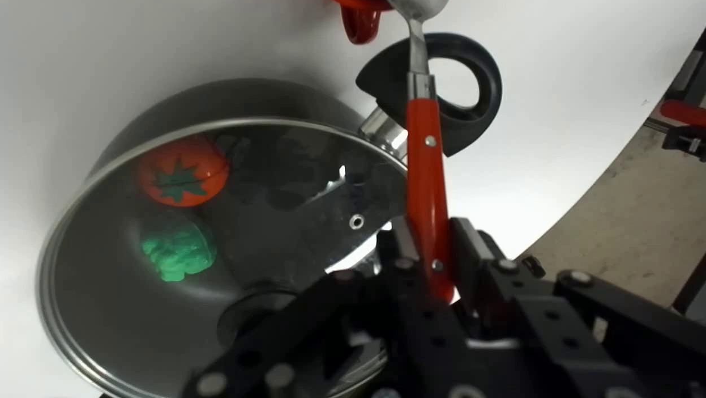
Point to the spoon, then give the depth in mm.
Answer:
(426,148), 175 mm

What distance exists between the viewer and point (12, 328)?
358mm

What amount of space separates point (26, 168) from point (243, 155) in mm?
158

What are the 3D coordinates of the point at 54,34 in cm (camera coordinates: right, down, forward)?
(-18.3, -10.0, 25.5)

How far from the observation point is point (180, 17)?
0.266 meters

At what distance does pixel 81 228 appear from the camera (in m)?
0.243

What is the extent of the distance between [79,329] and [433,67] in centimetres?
30.4

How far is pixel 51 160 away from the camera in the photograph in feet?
0.960

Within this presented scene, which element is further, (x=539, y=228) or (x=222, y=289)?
(x=539, y=228)

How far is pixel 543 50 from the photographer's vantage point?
34.0 centimetres

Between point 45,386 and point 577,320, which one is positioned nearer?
point 577,320

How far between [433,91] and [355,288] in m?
0.109

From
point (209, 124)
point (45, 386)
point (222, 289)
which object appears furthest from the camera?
point (45, 386)

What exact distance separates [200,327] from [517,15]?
0.354 meters

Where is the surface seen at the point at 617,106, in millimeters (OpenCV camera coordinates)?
(248, -87, 390)

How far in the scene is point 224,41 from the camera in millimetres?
278

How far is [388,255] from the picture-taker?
144 mm

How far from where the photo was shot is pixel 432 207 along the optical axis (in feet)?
0.544
